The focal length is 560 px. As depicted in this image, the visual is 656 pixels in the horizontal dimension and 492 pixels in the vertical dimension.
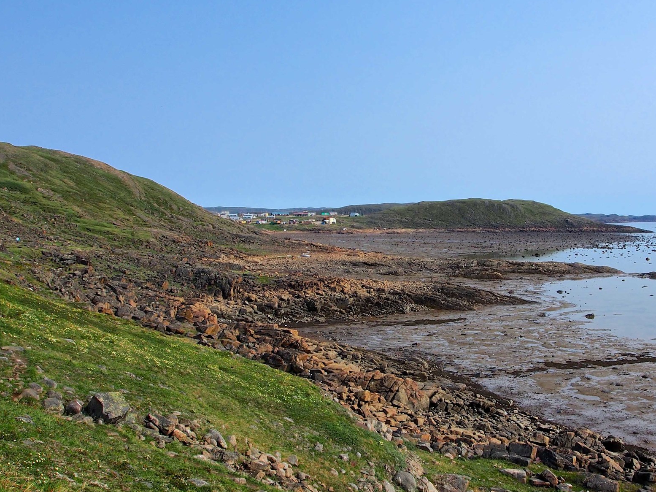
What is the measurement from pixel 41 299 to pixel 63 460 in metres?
14.3

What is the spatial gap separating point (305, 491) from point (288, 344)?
583 inches

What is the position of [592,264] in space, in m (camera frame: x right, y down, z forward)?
(35.83, 2.60, 72.24)

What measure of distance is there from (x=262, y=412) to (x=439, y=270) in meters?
50.2

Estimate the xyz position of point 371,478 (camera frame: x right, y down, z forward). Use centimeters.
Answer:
(98, 510, 1234)

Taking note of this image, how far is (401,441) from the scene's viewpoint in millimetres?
15154

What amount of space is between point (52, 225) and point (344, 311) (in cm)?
3139

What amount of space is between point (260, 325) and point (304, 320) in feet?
22.9

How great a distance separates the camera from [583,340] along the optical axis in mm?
31445

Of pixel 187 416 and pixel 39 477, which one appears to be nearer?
pixel 39 477

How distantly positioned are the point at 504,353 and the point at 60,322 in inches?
821

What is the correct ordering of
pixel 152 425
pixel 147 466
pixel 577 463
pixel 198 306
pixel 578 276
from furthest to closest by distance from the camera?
pixel 578 276 → pixel 198 306 → pixel 577 463 → pixel 152 425 → pixel 147 466

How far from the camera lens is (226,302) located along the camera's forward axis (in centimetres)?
3827

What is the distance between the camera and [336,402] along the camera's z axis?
55.4ft

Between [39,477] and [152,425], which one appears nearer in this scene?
[39,477]

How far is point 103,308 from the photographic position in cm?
2497

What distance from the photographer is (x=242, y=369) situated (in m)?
18.5

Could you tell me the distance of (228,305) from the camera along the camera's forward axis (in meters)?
37.6

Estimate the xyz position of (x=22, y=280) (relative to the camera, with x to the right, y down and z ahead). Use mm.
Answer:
(-13249, 1527, 26714)

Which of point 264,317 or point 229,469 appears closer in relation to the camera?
point 229,469

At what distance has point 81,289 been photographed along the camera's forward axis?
99.9 ft

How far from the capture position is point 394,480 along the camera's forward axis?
12534 mm

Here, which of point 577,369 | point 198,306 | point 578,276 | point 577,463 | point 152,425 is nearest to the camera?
point 152,425
